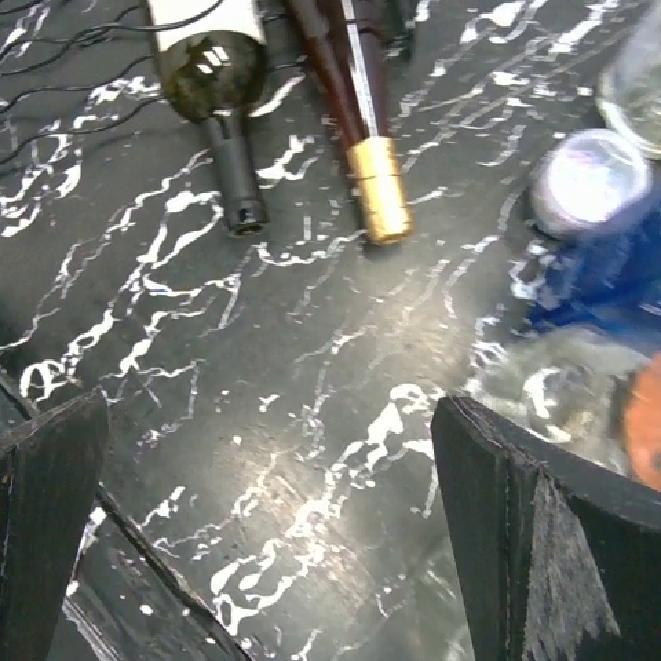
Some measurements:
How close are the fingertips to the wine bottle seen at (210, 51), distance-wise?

11.5 in

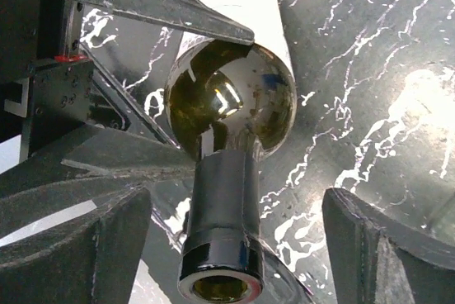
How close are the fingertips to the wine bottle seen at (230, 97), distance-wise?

2.0 in

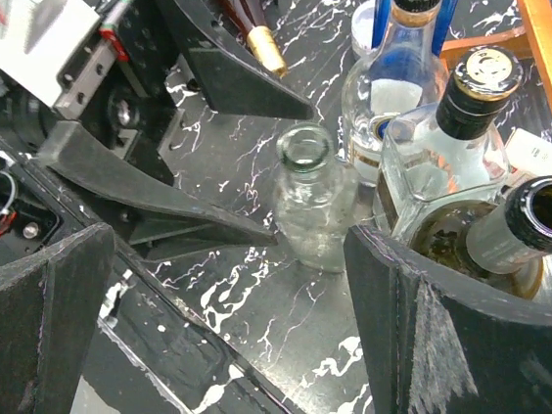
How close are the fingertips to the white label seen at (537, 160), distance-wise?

13.6 in

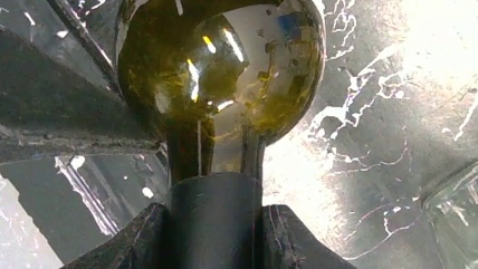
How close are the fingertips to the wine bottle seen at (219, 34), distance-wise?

2.1 in

